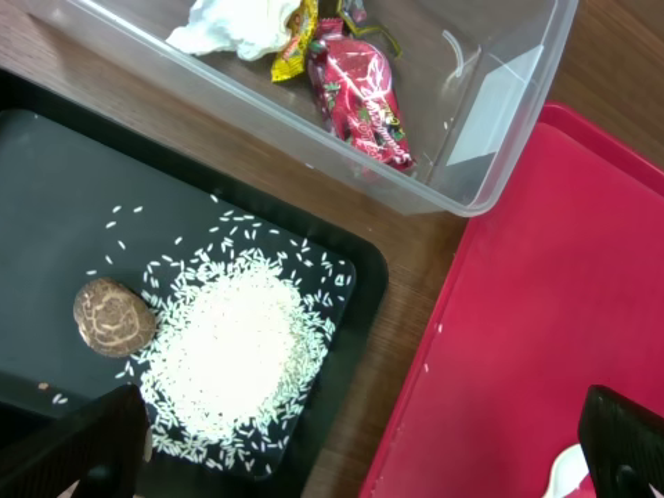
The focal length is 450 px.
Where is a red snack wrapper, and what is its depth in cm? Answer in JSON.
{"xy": [349, 68], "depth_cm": 29.8}
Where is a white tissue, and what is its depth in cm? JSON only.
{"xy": [233, 25], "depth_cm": 28.5}
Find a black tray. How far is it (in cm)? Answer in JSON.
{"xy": [2, 191], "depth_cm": 26.6}
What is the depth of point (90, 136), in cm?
27.8
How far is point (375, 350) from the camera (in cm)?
33.3
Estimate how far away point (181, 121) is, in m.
0.299
